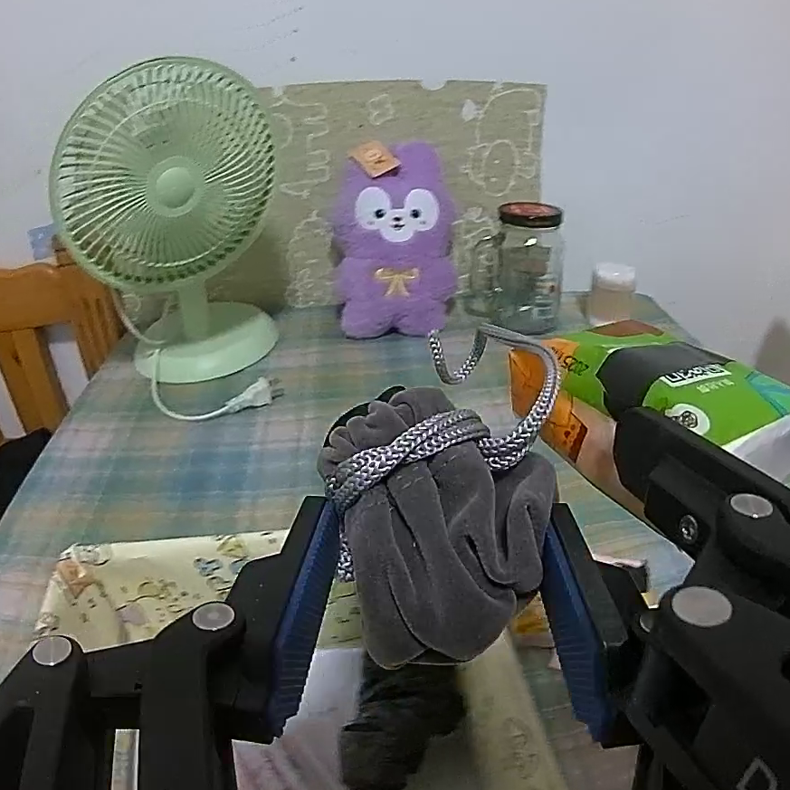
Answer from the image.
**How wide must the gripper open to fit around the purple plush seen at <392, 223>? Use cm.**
12.8 centimeters

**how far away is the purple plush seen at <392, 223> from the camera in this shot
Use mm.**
589 millimeters

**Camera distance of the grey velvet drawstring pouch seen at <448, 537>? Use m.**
0.105 meters

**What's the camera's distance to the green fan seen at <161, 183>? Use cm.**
40.7 centimeters

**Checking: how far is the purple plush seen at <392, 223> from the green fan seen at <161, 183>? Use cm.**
25.8 centimeters

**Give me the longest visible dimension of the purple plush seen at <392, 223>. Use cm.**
18.1 centimeters

